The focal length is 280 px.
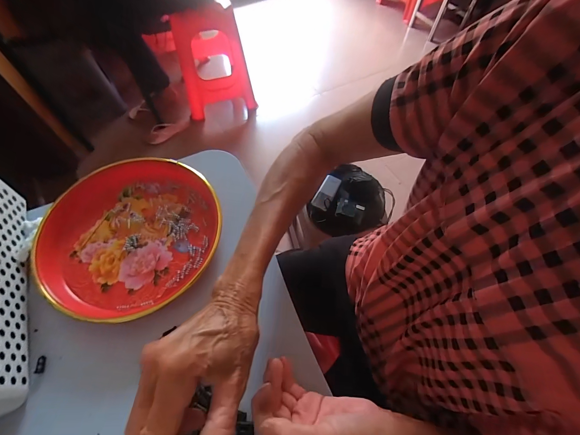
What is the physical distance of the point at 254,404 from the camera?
9.57 inches

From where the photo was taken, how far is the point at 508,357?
0.200 m

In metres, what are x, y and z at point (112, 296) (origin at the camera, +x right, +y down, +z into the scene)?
(-0.213, 0.095, 0.338)

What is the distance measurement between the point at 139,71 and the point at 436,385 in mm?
1721

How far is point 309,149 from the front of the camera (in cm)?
32.3

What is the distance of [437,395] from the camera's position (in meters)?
0.282

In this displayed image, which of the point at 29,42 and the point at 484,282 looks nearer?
the point at 484,282

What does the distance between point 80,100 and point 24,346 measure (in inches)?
59.11

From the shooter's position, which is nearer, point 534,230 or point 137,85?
point 534,230

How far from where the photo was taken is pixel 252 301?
24.3cm

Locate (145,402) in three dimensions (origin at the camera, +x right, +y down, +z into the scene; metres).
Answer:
(-0.094, 0.121, 0.185)

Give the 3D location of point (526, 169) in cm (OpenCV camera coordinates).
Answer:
(15.2, -3.1, 18.1)

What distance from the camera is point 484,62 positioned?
194mm

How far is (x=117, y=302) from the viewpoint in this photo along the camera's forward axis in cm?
33.4

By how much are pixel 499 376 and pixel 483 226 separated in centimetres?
11.5

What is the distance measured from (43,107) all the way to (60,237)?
1.251m

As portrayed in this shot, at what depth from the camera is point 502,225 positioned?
19.4 centimetres

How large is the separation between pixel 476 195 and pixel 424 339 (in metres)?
0.158

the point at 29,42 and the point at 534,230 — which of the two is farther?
the point at 29,42

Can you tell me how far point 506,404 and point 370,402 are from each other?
0.107m

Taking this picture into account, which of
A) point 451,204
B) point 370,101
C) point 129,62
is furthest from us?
point 129,62

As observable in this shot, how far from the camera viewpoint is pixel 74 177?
1.339 m

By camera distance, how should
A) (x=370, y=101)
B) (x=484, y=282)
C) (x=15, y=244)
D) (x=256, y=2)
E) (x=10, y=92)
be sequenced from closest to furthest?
1. (x=484, y=282)
2. (x=370, y=101)
3. (x=15, y=244)
4. (x=10, y=92)
5. (x=256, y=2)
